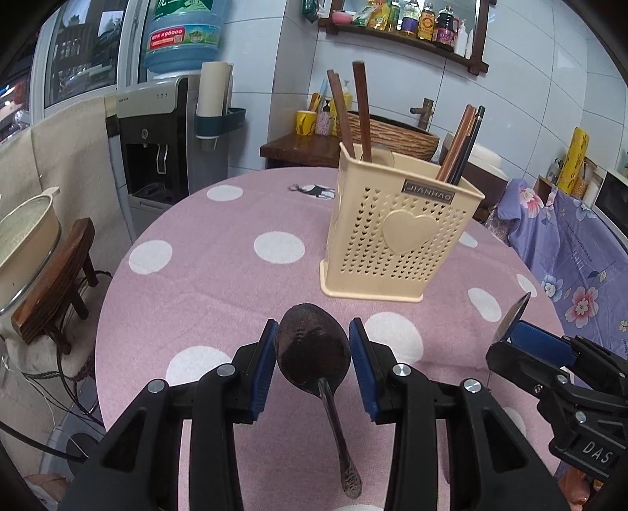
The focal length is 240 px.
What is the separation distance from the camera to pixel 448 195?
7.20 inches

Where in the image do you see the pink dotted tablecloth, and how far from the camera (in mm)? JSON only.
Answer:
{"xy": [220, 275], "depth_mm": 267}

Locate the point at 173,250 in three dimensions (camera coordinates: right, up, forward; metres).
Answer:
(-0.191, 0.017, 0.286)

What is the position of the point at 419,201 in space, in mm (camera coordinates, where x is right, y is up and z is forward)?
(90, 54, 188)

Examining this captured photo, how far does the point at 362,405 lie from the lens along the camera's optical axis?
0.584ft

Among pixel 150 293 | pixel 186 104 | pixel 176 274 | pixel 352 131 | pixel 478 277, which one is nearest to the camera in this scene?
pixel 150 293

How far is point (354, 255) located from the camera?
0.237 m

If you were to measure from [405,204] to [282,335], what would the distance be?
153 mm

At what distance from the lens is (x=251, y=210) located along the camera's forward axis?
1.267 feet

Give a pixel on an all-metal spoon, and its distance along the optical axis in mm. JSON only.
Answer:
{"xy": [312, 348], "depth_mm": 99}

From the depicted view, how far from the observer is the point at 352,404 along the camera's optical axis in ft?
0.586

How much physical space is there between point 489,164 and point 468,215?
53.4cm

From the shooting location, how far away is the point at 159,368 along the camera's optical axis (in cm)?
16.9

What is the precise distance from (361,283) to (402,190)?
114mm

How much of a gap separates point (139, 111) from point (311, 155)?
0.570 meters

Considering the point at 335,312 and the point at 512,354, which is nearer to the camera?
the point at 512,354

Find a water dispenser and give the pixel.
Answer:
(165, 130)

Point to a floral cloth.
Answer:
(581, 252)

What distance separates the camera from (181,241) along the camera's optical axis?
302mm

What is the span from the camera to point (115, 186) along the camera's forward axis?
0.633 metres

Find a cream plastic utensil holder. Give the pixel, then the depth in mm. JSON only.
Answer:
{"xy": [397, 236], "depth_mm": 215}
